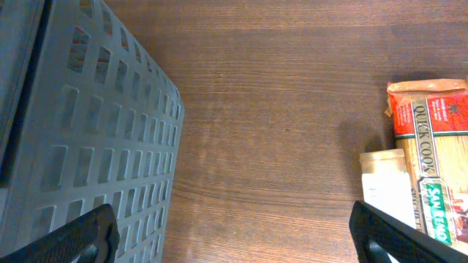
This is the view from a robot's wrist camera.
Prompt: How far is the grey basket at x=95, y=153 from the end effector fingertips? Answer in centimeters.
Response: 13.1 centimeters

